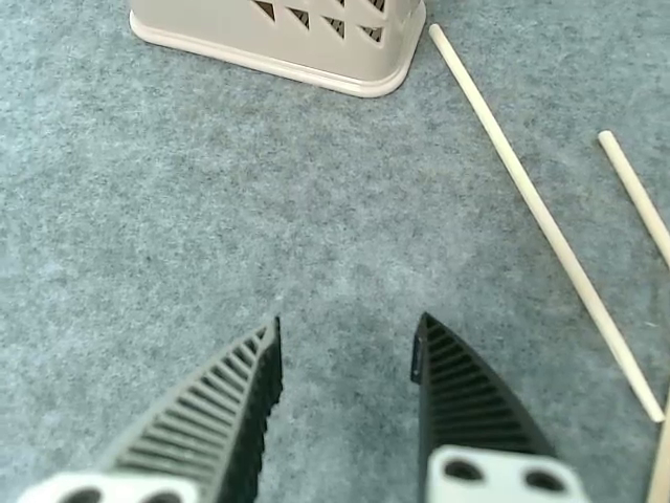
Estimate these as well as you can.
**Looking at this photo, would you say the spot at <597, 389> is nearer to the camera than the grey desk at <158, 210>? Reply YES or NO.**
YES

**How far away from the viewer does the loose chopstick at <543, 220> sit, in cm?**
20.0 cm

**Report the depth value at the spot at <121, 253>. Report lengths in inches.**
8.0 in

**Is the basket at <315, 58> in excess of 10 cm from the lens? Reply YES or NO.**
YES

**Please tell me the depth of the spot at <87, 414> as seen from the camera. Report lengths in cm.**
17.8 cm

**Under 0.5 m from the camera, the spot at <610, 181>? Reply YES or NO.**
YES

